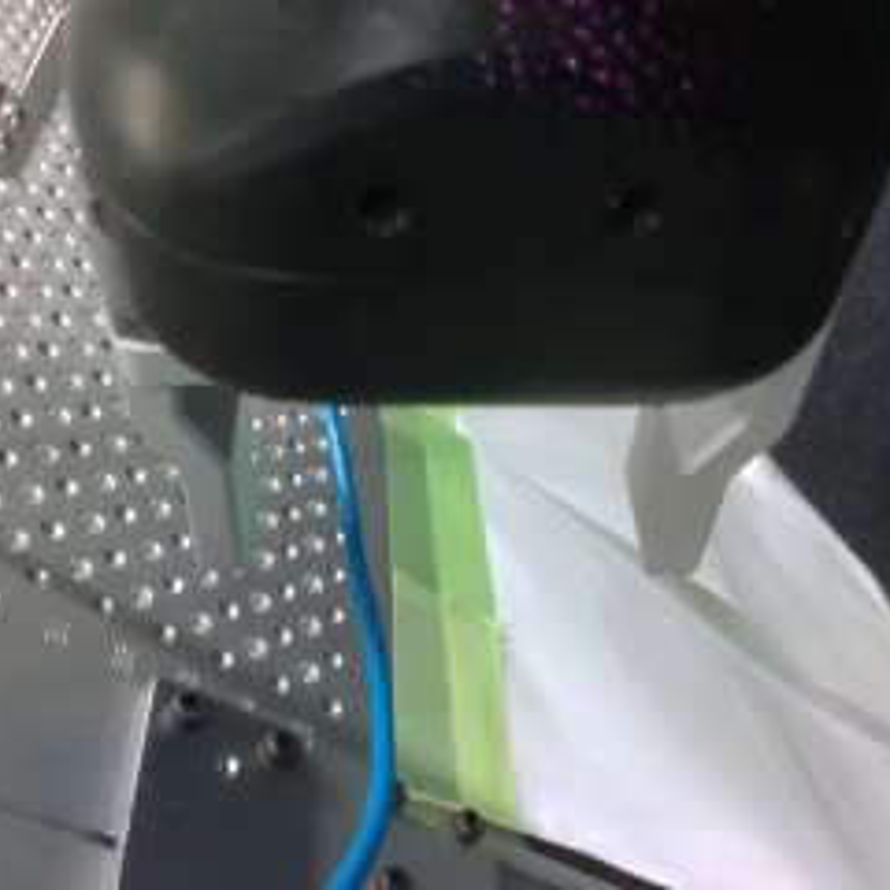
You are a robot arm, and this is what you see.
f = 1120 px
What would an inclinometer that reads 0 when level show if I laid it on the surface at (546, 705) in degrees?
2
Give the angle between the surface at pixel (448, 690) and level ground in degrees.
1
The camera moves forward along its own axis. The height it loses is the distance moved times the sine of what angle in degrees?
27
